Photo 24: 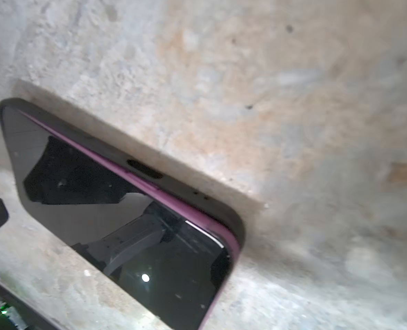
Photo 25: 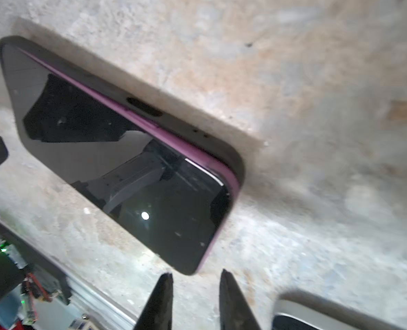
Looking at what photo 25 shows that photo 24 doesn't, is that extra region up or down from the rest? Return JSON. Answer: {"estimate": "down"}
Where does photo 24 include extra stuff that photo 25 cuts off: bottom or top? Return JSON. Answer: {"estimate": "top"}
